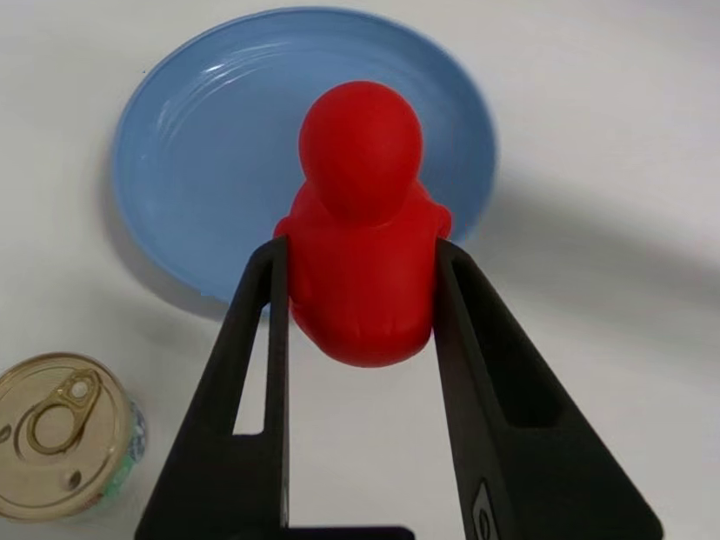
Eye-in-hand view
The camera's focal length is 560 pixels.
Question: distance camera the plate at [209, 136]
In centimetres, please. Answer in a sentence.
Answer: Looking through the camera, the plate at [209, 136] is about 31.9 cm away.

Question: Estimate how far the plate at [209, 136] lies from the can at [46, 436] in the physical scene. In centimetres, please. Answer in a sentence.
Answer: From the can at [46, 436] to the plate at [209, 136] it is 18.3 cm.

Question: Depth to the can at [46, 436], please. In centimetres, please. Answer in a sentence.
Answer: Measured from the camera, the can at [46, 436] is 21.2 cm away.

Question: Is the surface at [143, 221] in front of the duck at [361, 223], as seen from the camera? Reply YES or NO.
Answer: NO.

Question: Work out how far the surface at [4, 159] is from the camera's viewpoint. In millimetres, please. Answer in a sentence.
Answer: The z-distance from the camera to the surface at [4, 159] is 317 mm.

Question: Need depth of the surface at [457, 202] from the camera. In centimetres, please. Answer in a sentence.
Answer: The depth of the surface at [457, 202] is 28.2 cm.

